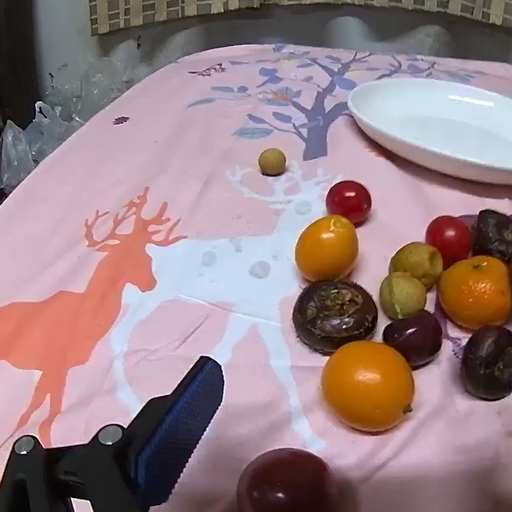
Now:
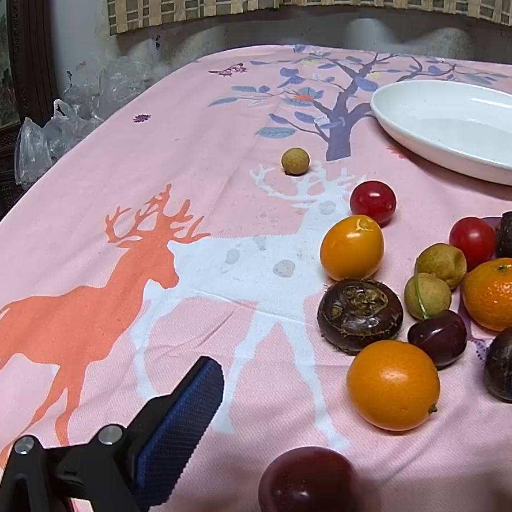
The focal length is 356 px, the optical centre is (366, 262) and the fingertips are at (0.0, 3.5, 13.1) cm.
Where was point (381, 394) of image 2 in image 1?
[354, 394]
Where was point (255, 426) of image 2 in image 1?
[233, 428]
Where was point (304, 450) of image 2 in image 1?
[280, 451]
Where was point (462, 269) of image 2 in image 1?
[437, 268]
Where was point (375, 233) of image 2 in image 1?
[349, 233]
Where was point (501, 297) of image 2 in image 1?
[477, 296]
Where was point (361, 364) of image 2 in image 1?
[335, 364]
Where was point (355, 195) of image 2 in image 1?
[330, 195]
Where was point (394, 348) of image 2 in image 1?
[367, 348]
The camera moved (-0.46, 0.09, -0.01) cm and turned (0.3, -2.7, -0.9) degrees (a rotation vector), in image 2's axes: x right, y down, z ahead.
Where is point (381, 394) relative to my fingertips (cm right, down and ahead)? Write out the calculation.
In image 1: (354, 394)
Lens distortion: too large to triangulate
Depth: about 12.8 cm
Right of the camera: about 0.5 cm
Down from the camera: about 5.0 cm
Offset = (right, down, depth) - fingertips = (0.5, 5.0, 12.8) - (0.0, 3.5, 13.1) = (0.5, 1.5, -0.3) cm
If I closed now, would that point be between the fingertips? maybe
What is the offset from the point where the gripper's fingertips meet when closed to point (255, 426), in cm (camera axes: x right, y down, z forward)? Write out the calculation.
In image 1: (233, 428)
Lens distortion: too large to triangulate
Depth: about 13.7 cm
Right of the camera: about -4.8 cm
Down from the camera: about 7.1 cm
Offset = (right, down, depth) - fingertips = (-4.8, 7.1, 13.7) - (0.0, 3.5, 13.1) = (-4.8, 3.6, 0.6) cm
If I closed now, would that point be between the fingertips? no
